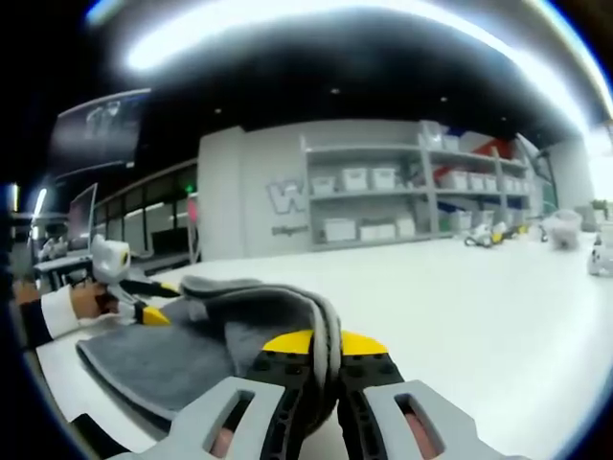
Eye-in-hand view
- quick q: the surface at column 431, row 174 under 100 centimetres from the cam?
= No
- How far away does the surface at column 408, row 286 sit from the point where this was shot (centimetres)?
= 37.5
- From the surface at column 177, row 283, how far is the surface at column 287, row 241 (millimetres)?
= 2304
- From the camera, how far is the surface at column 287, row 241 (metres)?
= 2.860
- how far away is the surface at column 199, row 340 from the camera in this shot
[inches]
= 7.3
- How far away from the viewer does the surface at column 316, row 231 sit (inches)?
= 111.2
